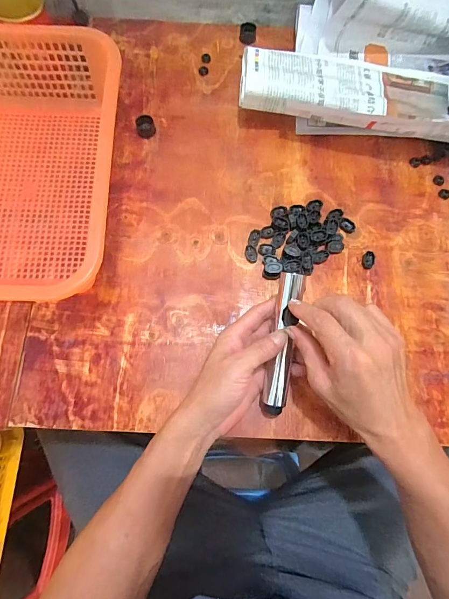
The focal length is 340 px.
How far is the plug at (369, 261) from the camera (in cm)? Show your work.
Edge pixels: (368, 251), (368, 270)
True size ≈ 2.4 cm
Size in pixels = 270 - 251 = 19 px
Depth = focal length × true size / size in pixels = 340 × 2.4 / 19 = 42.9 cm
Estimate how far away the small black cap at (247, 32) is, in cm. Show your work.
Edge pixels: (247, 22), (247, 45)
True size ≈ 3.7 cm
Size in pixels = 45 - 22 = 23 px
Depth = focal length × true size / size in pixels = 340 × 3.7 / 23 = 54.7 cm
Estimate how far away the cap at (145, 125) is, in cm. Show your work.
Edge pixels: (145, 114), (145, 139)
True size ≈ 3.4 cm
Size in pixels = 139 - 114 = 25 px
Depth = focal length × true size / size in pixels = 340 × 3.4 / 25 = 46.2 cm
